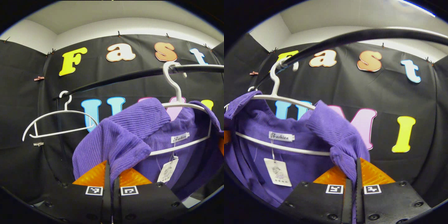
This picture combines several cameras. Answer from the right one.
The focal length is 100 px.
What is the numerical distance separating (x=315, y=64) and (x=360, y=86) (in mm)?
413

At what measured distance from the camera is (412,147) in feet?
1.707

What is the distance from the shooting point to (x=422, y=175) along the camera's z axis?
436 mm

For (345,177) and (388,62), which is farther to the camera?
(388,62)

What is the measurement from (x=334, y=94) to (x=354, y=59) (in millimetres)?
367

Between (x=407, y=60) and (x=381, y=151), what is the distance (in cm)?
91.6

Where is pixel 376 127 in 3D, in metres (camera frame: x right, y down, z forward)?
(0.254, 0.110, 0.578)

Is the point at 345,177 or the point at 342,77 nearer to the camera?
the point at 345,177

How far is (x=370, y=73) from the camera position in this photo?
64.2cm

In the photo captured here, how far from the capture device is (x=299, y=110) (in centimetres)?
65.1

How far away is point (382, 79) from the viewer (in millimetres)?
625

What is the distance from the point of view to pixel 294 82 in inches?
27.37

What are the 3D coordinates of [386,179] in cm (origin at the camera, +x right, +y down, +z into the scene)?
(4.7, 7.8, 6.8)

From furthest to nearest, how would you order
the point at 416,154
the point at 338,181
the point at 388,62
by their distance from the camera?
the point at 388,62 > the point at 416,154 > the point at 338,181

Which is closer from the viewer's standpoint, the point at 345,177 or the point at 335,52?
the point at 345,177

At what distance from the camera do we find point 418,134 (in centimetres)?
52.8

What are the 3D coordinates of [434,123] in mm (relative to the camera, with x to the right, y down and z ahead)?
(799, 110, 515)

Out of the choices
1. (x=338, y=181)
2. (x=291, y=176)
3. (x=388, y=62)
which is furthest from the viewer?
(x=388, y=62)

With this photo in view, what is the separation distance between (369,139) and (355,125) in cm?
13.3

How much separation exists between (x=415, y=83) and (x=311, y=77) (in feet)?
2.703

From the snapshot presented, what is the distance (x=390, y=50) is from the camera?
2.153 feet

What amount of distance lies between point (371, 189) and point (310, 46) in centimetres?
19.6

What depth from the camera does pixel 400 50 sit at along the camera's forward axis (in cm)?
66.8
